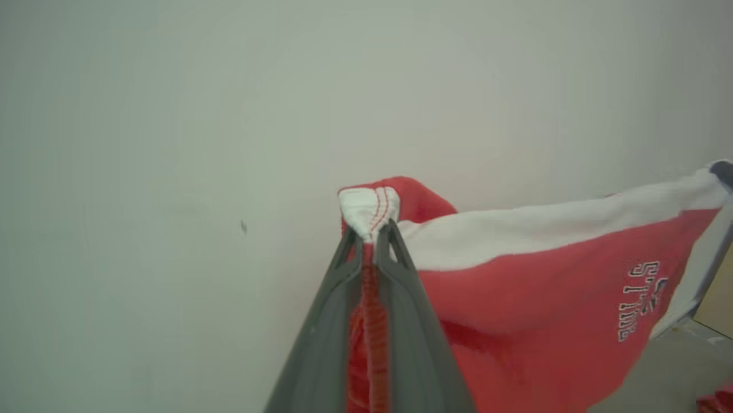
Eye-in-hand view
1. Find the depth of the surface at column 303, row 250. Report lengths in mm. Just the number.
249
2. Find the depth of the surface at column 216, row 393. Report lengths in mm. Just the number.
254
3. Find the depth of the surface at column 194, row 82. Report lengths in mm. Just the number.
219
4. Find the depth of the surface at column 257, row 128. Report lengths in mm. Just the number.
204
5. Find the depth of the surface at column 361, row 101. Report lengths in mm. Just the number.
251
